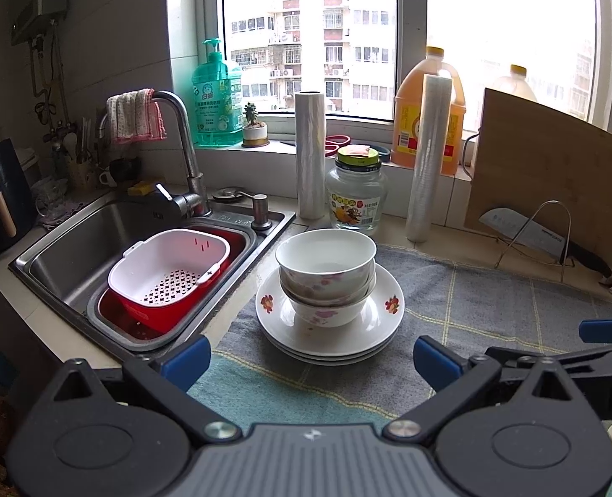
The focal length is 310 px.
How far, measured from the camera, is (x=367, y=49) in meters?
0.598

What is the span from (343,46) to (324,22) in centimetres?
7.7

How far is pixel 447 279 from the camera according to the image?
1.520ft

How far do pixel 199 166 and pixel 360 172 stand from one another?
17.74 inches

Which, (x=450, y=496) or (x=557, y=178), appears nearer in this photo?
(x=450, y=496)

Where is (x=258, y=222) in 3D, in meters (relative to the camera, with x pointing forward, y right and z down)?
(0.612, -0.094, -0.052)

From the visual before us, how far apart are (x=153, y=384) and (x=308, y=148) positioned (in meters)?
0.527

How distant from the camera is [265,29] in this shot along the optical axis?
2.112ft

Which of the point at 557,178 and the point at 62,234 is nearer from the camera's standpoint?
the point at 557,178

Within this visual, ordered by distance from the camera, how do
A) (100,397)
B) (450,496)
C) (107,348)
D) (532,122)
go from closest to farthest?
(450,496) < (100,397) < (107,348) < (532,122)

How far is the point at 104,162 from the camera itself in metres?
0.826

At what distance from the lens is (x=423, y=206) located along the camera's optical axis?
52.0 cm

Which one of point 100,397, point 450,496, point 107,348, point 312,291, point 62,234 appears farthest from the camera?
point 62,234

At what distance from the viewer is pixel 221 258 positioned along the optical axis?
542 mm

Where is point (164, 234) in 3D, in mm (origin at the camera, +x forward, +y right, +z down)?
(583, -283, -31)

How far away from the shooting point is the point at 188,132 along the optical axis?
1.860ft

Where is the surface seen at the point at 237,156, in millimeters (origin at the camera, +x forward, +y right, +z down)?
(710, -162, -219)

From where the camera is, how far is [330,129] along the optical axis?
706mm

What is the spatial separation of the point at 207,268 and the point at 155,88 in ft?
1.665

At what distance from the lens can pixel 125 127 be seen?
1.634 feet

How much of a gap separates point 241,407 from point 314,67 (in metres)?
0.717

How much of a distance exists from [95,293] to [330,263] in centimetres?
42.1

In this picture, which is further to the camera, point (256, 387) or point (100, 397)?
point (256, 387)
